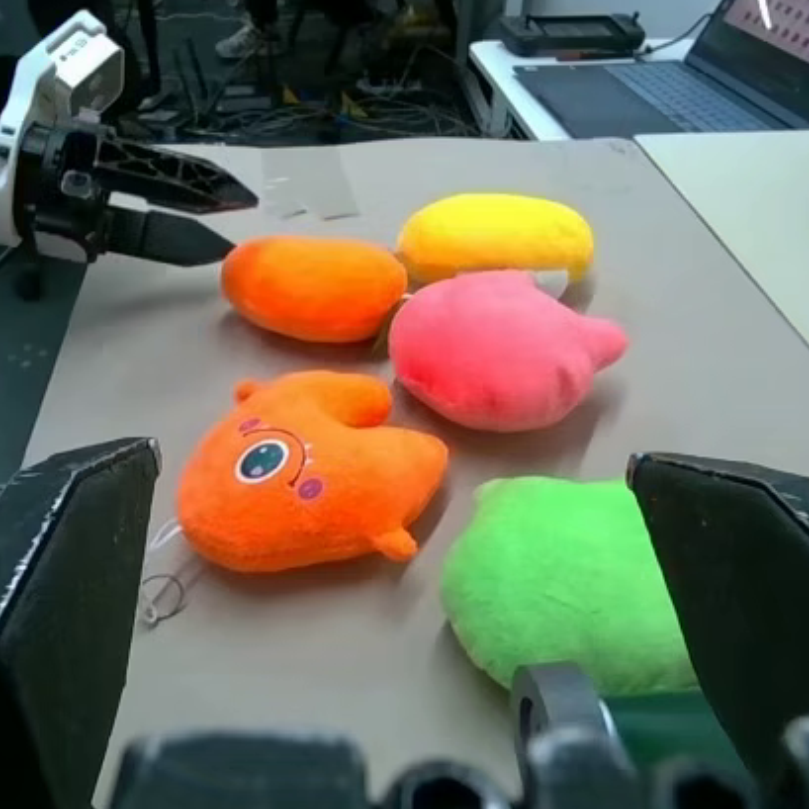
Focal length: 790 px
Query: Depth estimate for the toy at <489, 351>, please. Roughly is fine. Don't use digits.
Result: thirteen inches
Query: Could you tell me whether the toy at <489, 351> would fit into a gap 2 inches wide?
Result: nope
